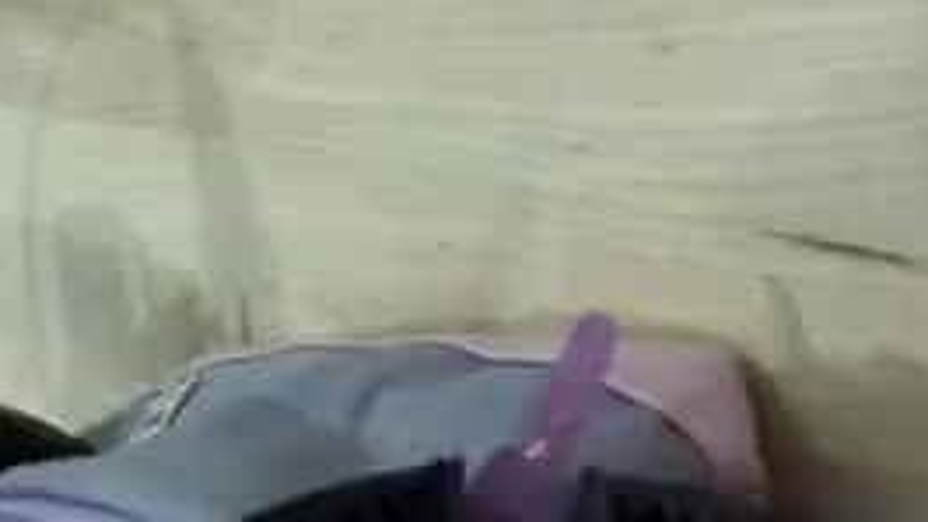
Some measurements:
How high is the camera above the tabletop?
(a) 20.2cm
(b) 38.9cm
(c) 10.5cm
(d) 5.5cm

(a)

